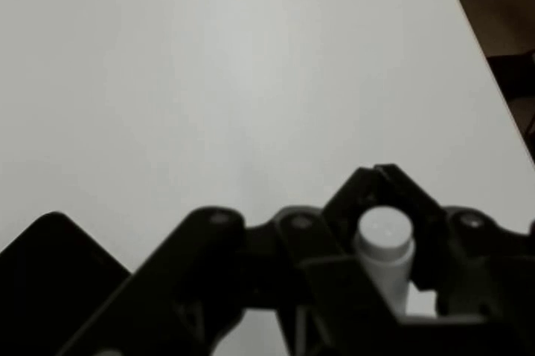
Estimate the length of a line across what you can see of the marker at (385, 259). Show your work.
Physical span ≈ 1.0 cm
Edges: (358, 256), (411, 263)
Span in the image = √((411 − 358)² + (263 − 256)²) = 53 px
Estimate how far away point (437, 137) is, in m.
0.329
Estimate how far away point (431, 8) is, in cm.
37.3
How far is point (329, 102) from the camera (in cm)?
33.0
